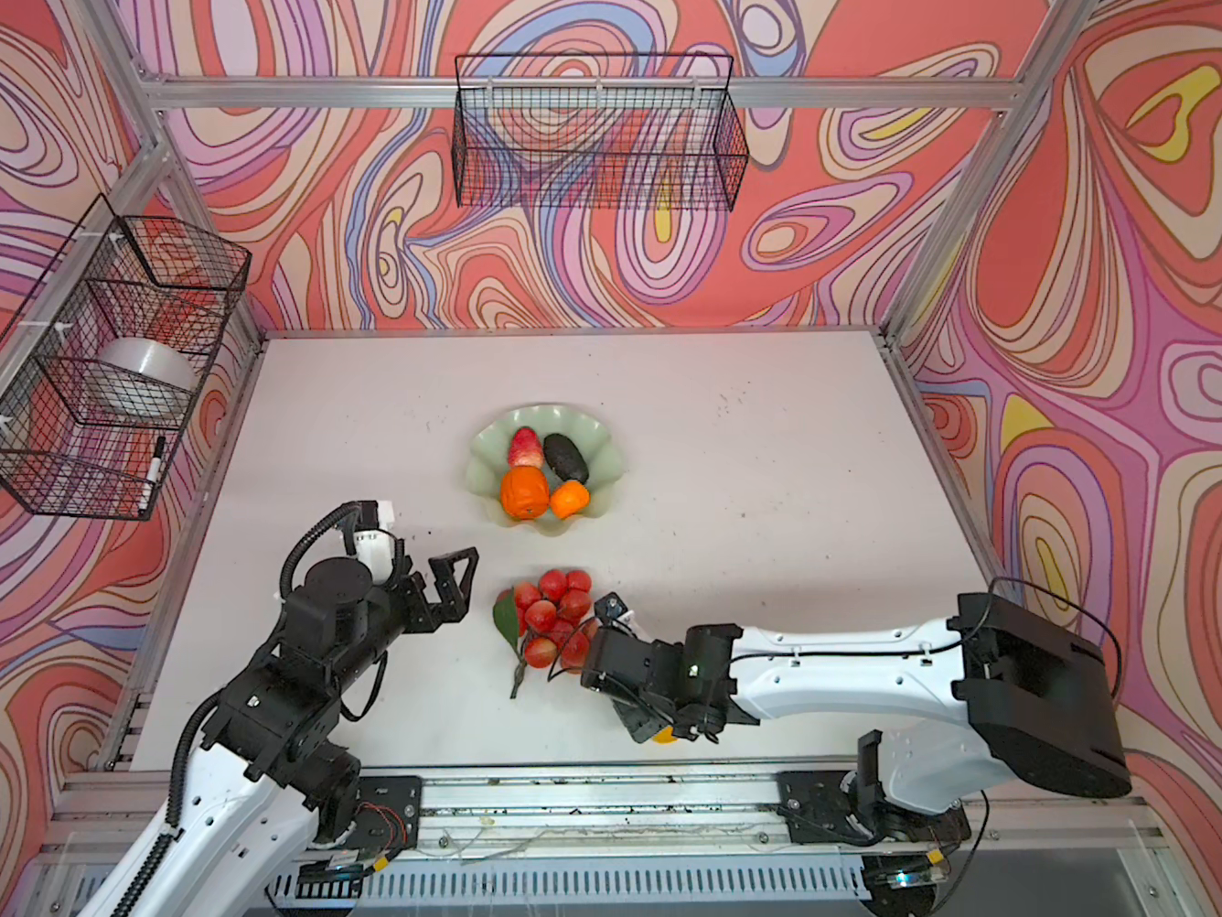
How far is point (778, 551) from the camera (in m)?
0.964
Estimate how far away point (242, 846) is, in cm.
58.0
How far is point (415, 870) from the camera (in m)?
0.718
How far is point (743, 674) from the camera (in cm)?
55.3
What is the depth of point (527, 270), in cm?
118.2
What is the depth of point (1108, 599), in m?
0.800
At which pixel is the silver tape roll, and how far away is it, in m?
(136, 366), 0.757 m
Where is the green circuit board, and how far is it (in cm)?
(319, 875), 71.5 cm
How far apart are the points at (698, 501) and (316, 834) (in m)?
0.640
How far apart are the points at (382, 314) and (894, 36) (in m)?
0.909
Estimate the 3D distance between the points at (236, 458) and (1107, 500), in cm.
119.6
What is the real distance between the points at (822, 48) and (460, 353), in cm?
75.0
